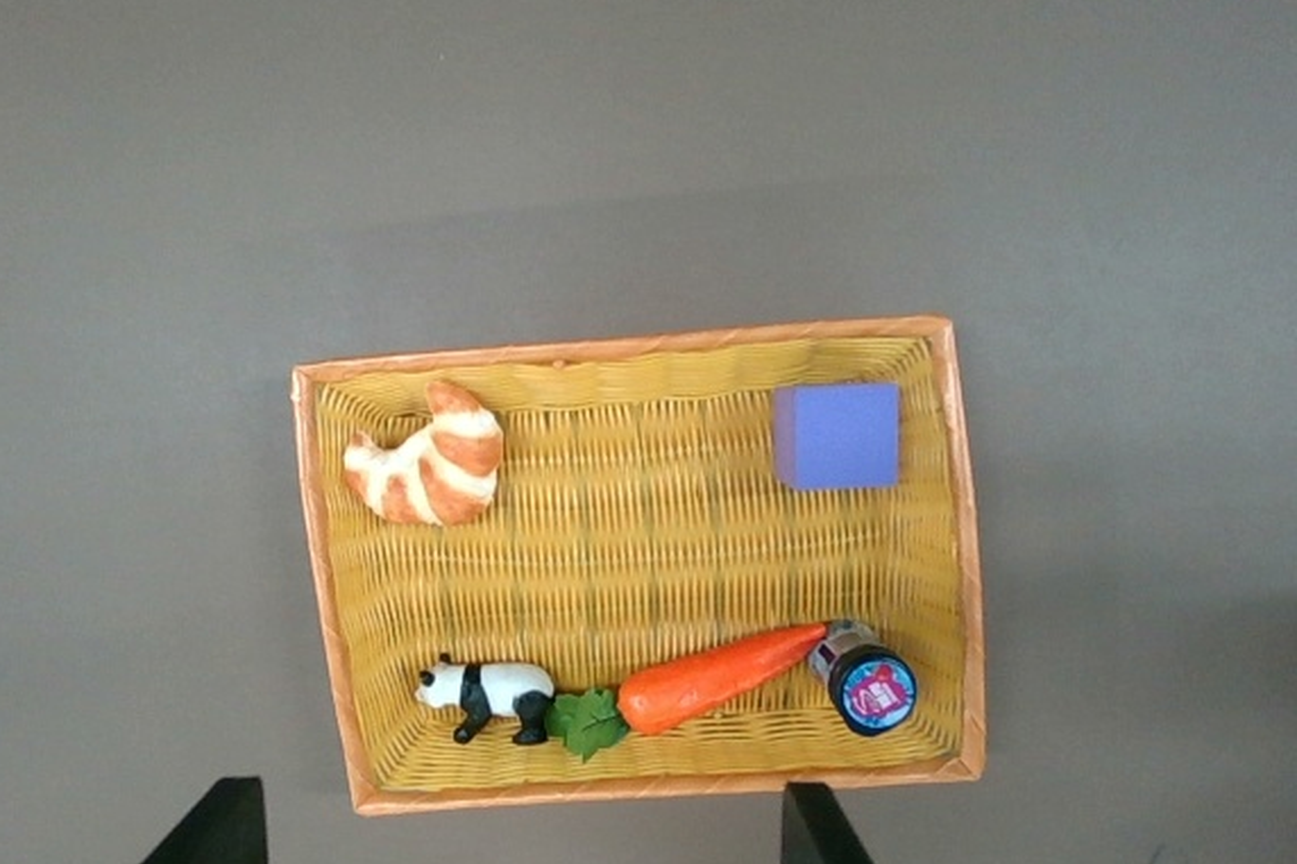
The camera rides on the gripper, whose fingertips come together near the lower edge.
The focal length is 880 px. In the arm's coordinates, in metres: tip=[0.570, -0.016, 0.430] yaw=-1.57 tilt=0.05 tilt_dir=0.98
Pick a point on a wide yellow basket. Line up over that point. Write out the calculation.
Wide yellow basket: at (334, 586)
Going straight down, the gripper lands at: (589, 554)
Gap right in the image: about -0.158 m
Gap up in the image: about -0.011 m
Image right, in the arm's axes = (cos(yaw), sin(yaw)) = (cos(-1.57), sin(-1.57)) = (0.001, -1.000)
Image up, in the arm's axes = (-sin(yaw), cos(yaw)) = (1.000, 0.001)
Move = gap right * image right + gap up * image up = -0.158 * (0.001, -1.000) + (-0.011) * (1.000, 0.001) = (-0.011, 0.158) m
Goal = tip + move = (0.570, -0.016) + (-0.011, 0.158) = (0.559, 0.142) m
Length of the move = sqrt((-0.011)^2 + 0.158^2) = 0.158 m
Already lined up (within 0.02 m)? 0.158 >= 0.02, so no
